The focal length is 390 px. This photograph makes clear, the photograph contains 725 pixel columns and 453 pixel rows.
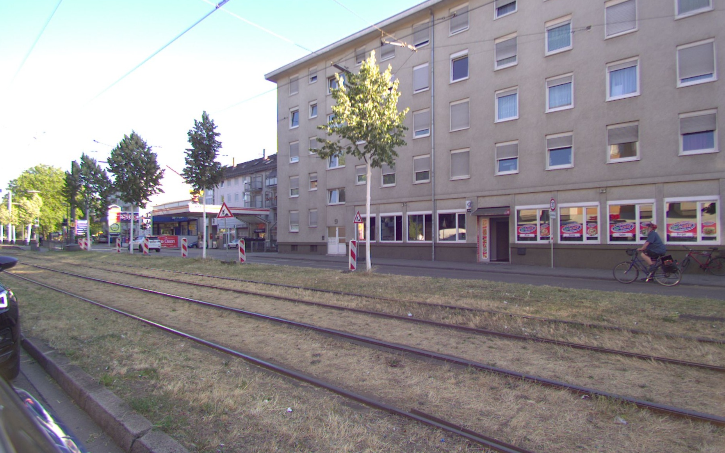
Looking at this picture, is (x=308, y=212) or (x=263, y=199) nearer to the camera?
(x=308, y=212)

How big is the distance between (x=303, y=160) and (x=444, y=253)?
13.8 meters

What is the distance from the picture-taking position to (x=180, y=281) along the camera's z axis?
41.7ft

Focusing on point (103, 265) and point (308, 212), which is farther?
point (308, 212)

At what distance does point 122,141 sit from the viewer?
2612 cm

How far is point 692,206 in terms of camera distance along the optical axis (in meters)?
18.5

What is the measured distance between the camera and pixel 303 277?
1317 cm

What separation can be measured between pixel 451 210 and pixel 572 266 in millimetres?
6709

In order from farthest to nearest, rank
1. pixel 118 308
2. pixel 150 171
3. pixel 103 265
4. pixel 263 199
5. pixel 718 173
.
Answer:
pixel 263 199 → pixel 150 171 → pixel 103 265 → pixel 718 173 → pixel 118 308

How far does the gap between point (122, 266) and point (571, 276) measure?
2071 cm

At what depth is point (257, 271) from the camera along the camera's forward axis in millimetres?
15552

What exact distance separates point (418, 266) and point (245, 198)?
48745 mm

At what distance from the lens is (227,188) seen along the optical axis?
6713 centimetres

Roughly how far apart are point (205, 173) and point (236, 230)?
4892cm

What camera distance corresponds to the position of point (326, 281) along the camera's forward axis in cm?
1182

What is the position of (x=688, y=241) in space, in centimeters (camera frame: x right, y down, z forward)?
(1293, 57, 1554)

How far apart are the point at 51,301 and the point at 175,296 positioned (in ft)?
7.80

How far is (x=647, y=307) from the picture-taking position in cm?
703

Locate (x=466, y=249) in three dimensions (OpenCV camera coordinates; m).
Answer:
(5.73, 1.22, 21.47)

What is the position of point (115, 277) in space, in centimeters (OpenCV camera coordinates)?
(-920, 183, 1447)

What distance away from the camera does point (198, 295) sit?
952 centimetres

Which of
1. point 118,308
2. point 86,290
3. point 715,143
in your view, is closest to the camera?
point 118,308

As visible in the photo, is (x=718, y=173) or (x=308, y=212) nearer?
(x=718, y=173)
